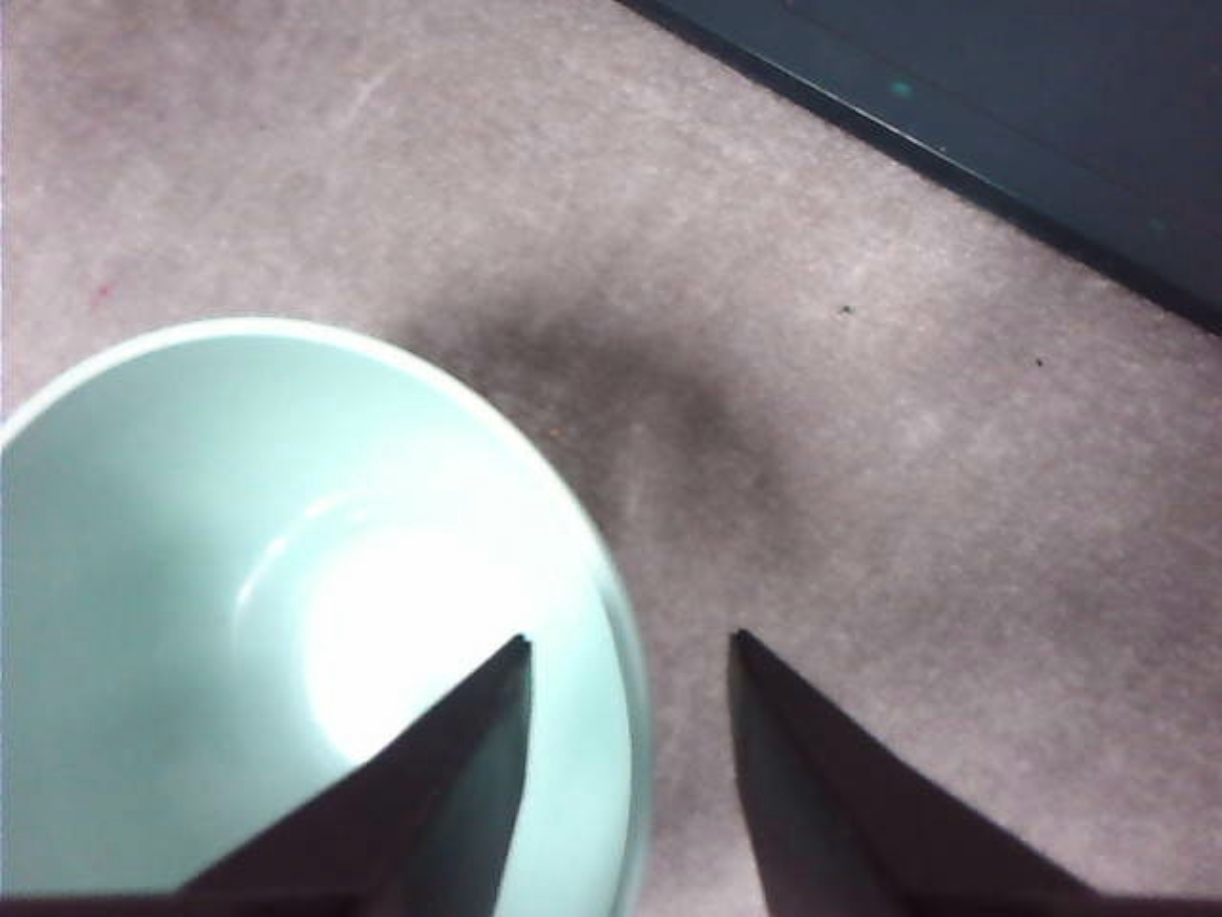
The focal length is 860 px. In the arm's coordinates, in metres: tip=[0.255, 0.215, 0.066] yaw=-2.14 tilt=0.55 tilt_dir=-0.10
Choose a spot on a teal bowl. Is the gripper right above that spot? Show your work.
Teal bowl: at (277, 530)
Spot straight below the gripper: (633, 663)
Error right in the picture ≈ -0.078 m
Error up in the picture ≈ 0.019 m
Picture right, in the arm's axes = (cos(yaw), sin(yaw)) = (cos(-2.14), sin(-2.14)) = (-0.539, -0.842)
Picture up, in the arm's axes = (-sin(yaw), cos(yaw)) = (0.842, -0.539)
Move = error right * picture right + error up * picture up = -0.078 * (-0.539, -0.842) + 0.019 * (0.842, -0.539) = (0.058, 0.055) m
New position = tip + move = (0.255, 0.215) + (0.058, 0.055) = (0.313, 0.270) m
Length of the move = sqrt(0.058^2 + 0.055^2) = 0.080 m
Lined up (within 0.02 m)? 0.080 >= 0.02, so no
